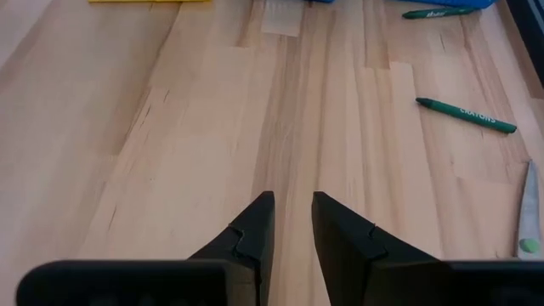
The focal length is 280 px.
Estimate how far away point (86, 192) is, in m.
0.206
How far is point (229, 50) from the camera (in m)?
0.279
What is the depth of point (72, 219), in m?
0.196
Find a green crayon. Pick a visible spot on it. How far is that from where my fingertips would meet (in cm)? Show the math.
Where the fingertips would meet: at (296, 201), depth: about 10.9 cm
Green crayon: at (467, 115), depth: about 25.2 cm
Ahead = object depth - fingertip depth = 25.2 - 10.9 = 14.3 cm
Right of the fingertips: about 17.1 cm
Down from the fingertips: about -5.5 cm
Straight-line distance = sqrt(ahead^2 + right^2 + down^2) = sqrt(14.3^2 + 17.1^2 + (-5.5)^2) = 23.0 cm
